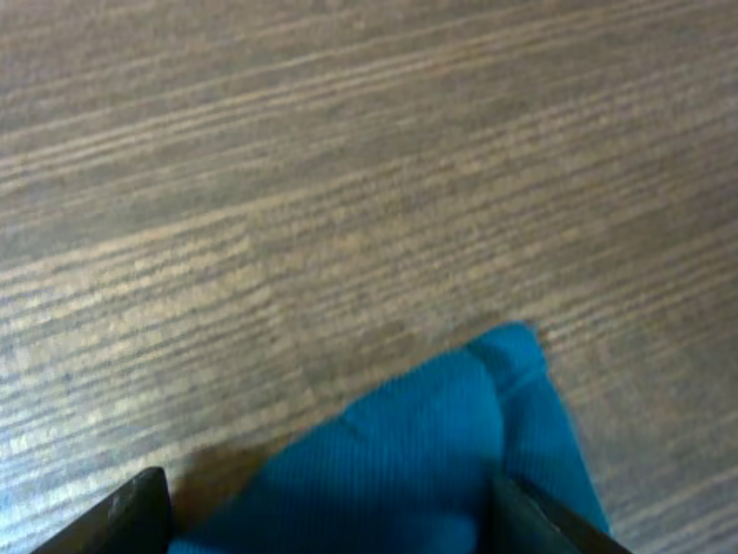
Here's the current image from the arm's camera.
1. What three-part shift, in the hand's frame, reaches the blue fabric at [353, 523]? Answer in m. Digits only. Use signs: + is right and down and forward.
(+0.002, +0.005, -0.001)
